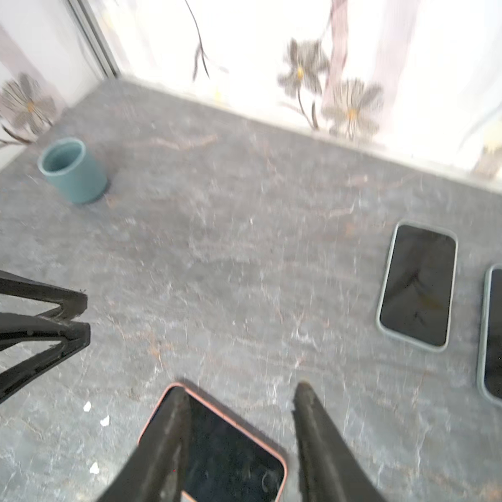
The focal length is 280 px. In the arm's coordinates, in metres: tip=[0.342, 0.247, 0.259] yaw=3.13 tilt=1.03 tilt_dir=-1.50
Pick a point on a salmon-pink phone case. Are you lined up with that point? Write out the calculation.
Salmon-pink phone case: at (261, 443)
Going straight down, the gripper lands at: (271, 422)
Error right in the image ≈ -0.011 m
Error up in the image ≈ -0.018 m
Image right, in the arm's axes = (cos(yaw), sin(yaw)) = (cos(3.13), sin(3.13)) = (-1.000, 0.012)
Image up, in the arm's axes = (-sin(yaw), cos(yaw)) = (-0.012, -1.000)
Move = error right × image right + error up × image up = -0.011 × (-1.000, 0.012) + (-0.018) × (-0.012, -1.000) = (0.011, 0.018) m
New position = tip + move = (0.342, 0.247) + (0.011, 0.018) = (0.353, 0.265) m
Distance to move = √(0.011² + 0.018²) = 0.021 m
Lined up (within 0.02 m)? 0.021 ≥ 0.02, so no
